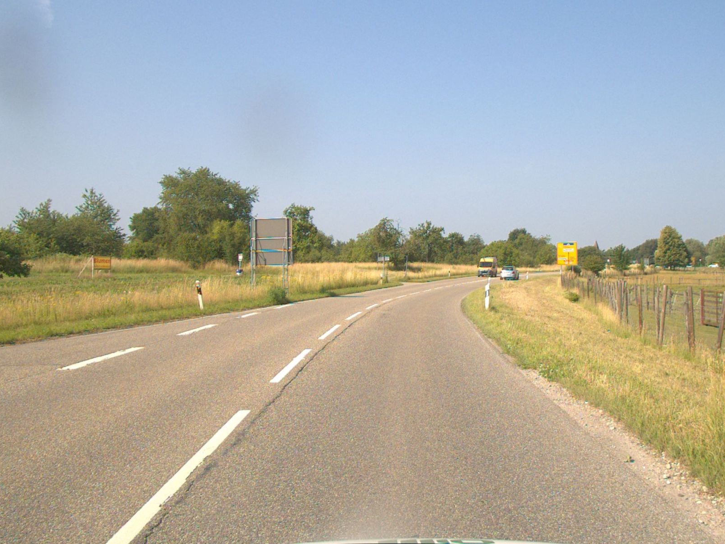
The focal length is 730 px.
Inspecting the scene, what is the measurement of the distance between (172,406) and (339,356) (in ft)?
15.7

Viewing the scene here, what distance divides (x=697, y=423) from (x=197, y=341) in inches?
435

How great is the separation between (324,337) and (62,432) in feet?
30.1

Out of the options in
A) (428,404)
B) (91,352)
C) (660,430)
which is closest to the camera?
(660,430)

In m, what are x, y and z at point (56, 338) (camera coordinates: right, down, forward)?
(-7.02, 1.45, 17.16)

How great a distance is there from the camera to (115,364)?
38.2 feet

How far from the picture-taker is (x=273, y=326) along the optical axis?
62.8 ft

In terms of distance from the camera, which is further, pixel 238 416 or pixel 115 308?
pixel 115 308

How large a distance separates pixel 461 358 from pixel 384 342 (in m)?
2.80

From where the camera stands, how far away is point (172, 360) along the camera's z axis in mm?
12155

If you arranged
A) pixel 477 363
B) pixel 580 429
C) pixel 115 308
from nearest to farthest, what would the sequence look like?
pixel 580 429, pixel 477 363, pixel 115 308

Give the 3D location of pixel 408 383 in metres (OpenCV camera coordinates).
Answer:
(0.63, 1.44, 9.86)

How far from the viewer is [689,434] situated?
6.11 metres

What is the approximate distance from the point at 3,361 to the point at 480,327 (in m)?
11.1

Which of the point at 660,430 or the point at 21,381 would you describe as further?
the point at 21,381

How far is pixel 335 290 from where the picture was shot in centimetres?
4207

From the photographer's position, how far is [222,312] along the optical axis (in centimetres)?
2539

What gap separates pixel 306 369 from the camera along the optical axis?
11047mm

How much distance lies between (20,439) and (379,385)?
14.4ft

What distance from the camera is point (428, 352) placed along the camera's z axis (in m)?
13.4

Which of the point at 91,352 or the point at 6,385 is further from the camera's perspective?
the point at 91,352

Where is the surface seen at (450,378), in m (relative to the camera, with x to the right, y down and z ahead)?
(1.24, 1.44, 10.30)

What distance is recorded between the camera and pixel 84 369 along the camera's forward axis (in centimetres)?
1104
